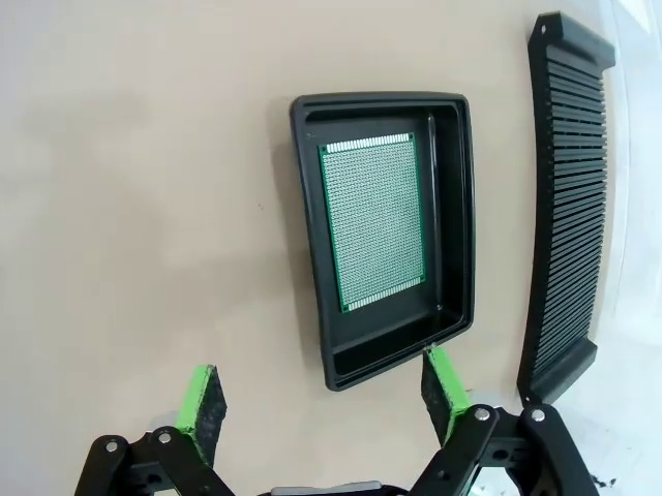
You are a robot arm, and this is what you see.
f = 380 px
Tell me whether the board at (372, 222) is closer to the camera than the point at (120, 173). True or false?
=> false
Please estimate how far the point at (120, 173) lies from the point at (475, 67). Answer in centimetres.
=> Straight line: 28.1 centimetres.
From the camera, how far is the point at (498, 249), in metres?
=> 0.336 metres, roughly.
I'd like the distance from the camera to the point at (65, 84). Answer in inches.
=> I'd say 5.7 inches.
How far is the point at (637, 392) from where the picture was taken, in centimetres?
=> The camera is 115.7 centimetres from the point at (637, 392).
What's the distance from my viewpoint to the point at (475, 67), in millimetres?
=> It's 276 millimetres away.
